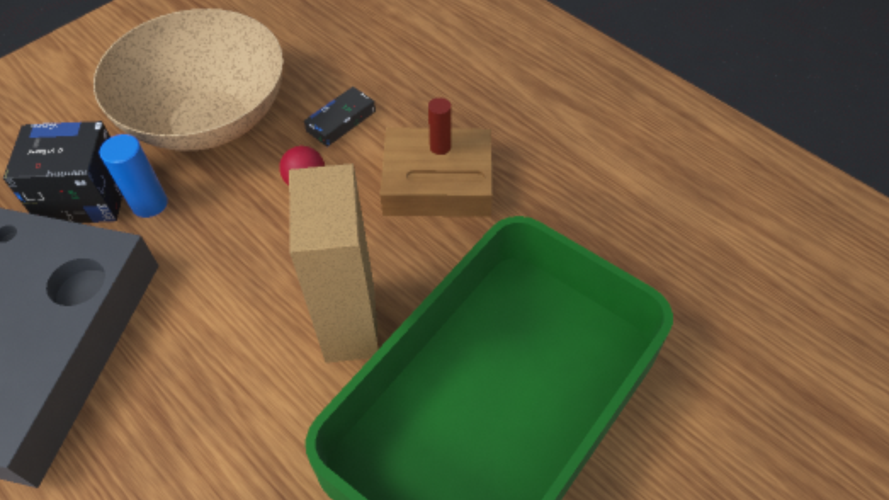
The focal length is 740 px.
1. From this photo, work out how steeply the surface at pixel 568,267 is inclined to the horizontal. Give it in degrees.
90
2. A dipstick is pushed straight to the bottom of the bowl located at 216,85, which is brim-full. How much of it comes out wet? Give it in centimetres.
6.1
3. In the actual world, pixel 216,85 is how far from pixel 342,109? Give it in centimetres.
13.5
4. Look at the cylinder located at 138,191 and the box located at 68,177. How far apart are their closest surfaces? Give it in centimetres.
1.0
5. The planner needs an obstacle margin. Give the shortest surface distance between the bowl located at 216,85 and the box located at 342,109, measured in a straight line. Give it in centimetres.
3.2
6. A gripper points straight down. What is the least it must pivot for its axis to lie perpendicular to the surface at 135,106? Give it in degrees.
47
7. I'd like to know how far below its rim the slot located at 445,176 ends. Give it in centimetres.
0.4
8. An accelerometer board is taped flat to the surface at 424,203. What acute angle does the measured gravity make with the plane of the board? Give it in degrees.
1
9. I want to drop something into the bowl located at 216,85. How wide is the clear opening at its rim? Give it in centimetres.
16.2
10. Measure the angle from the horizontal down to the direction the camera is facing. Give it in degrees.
55
